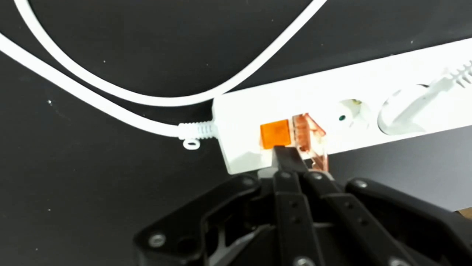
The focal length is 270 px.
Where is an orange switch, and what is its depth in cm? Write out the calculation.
Position in the image: (276, 129)
Opposite edges: (261, 137), (289, 132)
Size in pixels = √((289 - 261)² + (137 - 132)²) = 28 px
Actual size ≈ 2.0 cm
Distance from the camera = focal length · actual size / size in pixels = 270 · 2.0 / 28 = 19.3 cm
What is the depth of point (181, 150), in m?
0.231
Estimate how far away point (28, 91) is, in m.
0.194
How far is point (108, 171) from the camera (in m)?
0.237
